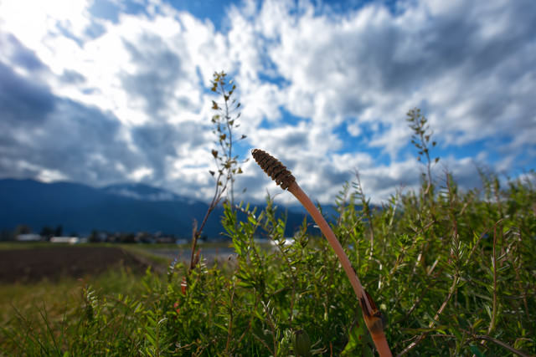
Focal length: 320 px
Input: What is the real-world size of the horsetail spore cone @ (273, 168) at its longest?
Output: 2.6 centimetres
Input: Teleop here, how wide is the horsetail spore cone @ (273, 168) so I can set the jaws?
Output: 0.9 centimetres
